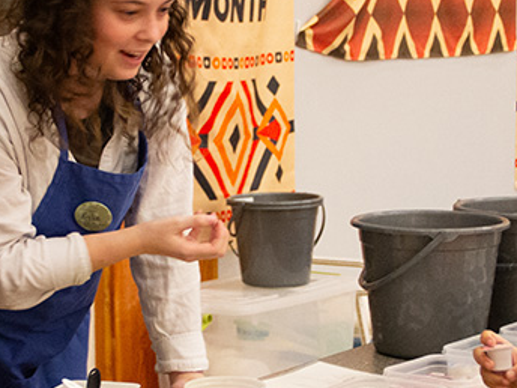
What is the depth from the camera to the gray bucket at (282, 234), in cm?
309.4
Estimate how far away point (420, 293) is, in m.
2.371
